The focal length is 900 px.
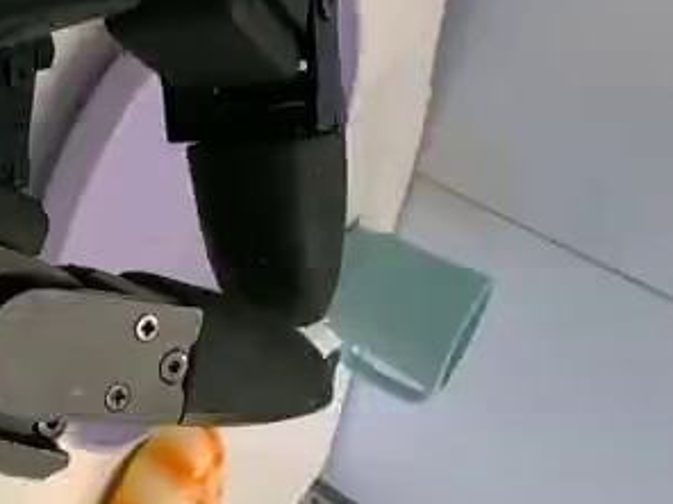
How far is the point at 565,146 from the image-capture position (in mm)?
602

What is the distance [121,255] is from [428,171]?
1.202 feet

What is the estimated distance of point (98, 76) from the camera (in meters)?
0.274

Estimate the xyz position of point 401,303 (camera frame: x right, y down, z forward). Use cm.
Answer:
(3.6, 2.9, 53.5)

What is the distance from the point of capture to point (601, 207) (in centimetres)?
60.9

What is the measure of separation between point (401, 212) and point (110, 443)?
1.267 feet

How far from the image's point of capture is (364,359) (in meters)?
0.595

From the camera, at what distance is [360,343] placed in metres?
0.557

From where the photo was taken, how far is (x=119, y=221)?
320mm

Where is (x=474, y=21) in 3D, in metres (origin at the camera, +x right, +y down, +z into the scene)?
(0.088, -0.152, 0.595)

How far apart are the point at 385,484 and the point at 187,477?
1.383 ft

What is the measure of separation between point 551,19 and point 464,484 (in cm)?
39.4

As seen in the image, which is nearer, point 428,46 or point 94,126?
point 94,126

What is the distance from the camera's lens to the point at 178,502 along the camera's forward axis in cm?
42.3

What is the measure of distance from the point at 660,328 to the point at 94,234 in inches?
17.11

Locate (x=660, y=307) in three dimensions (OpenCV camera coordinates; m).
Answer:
(0.207, 0.035, 0.617)

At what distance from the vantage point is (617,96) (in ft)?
1.874

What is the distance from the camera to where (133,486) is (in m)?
0.421

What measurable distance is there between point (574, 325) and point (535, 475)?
0.142m
